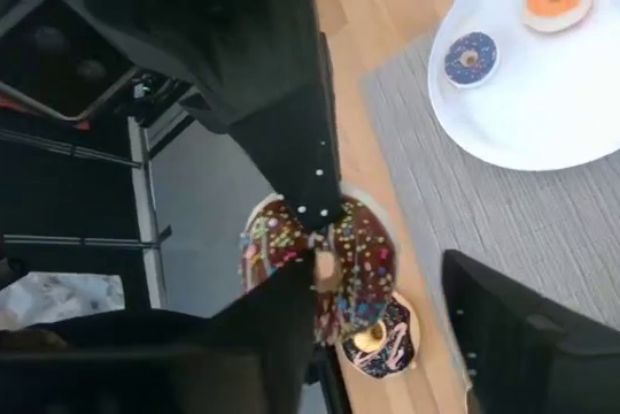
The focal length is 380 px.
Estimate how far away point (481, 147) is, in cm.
31.9
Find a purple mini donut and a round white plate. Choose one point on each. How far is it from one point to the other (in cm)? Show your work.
Purple mini donut: pixel (471, 59), depth ~ 33.2 cm
Round white plate: pixel (588, 84), depth ~ 29.2 cm
Difference across the image ~ 8.8 cm
Depth difference = 33.2 - 29.2 = 4.0 cm
Distance = sqrt(difference across the image**2 + depth difference**2) = sqrt(8.8**2 + 4.0**2) = 9.7 cm
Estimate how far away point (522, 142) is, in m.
0.31
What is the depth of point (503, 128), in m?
0.32
